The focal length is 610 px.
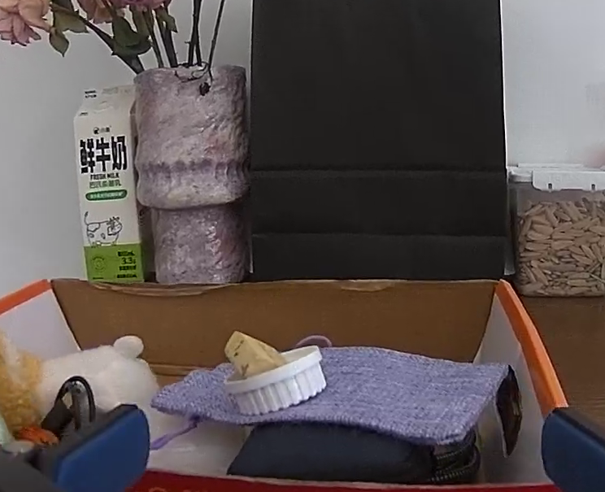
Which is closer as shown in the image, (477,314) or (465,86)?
(477,314)

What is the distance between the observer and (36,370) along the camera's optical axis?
0.297 m

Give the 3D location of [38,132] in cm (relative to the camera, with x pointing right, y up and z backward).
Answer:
(-38.1, 16.3, -80.4)

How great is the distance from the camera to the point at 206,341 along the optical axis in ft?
1.372

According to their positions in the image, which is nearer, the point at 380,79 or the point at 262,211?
the point at 380,79

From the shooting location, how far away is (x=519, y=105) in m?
0.640

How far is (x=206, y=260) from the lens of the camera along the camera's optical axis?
661 millimetres

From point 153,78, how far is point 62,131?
0.253 m

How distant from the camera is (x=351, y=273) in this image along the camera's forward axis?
1.990ft

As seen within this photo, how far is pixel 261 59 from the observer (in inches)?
23.61

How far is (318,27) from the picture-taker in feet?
1.918

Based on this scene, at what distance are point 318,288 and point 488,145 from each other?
0.254m

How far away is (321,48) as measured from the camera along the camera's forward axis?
586mm

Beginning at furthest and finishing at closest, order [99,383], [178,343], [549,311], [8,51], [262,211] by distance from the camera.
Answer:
1. [8,51]
2. [262,211]
3. [549,311]
4. [178,343]
5. [99,383]

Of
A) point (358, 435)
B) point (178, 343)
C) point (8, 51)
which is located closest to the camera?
point (358, 435)

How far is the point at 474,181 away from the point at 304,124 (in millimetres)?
177

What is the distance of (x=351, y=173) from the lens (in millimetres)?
592

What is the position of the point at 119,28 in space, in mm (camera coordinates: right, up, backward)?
(-203, 238, -616)

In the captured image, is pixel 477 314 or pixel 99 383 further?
pixel 477 314

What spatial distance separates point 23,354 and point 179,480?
0.162 meters

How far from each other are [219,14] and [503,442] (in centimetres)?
56.0

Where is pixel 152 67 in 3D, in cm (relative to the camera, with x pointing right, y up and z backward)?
(-17.7, 20.7, -67.2)

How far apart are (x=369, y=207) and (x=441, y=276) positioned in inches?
3.85
